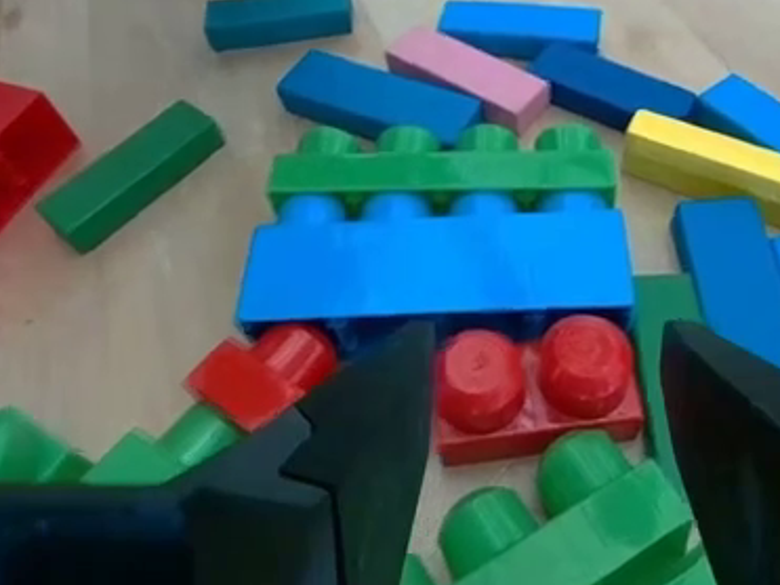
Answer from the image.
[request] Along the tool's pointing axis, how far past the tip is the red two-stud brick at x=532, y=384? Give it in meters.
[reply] 0.083 m.
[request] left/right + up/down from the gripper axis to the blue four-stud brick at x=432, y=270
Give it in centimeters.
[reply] Left by 2.8 cm; down by 3.4 cm.
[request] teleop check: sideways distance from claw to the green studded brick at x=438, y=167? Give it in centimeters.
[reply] Left by 2.8 cm.
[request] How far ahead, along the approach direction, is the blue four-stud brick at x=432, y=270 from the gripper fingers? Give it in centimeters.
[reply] 10.8 cm.
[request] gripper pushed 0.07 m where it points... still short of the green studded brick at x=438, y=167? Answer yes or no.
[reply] Yes.
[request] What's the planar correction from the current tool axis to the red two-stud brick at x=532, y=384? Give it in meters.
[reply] Right by 0.004 m; down by 0.061 m.
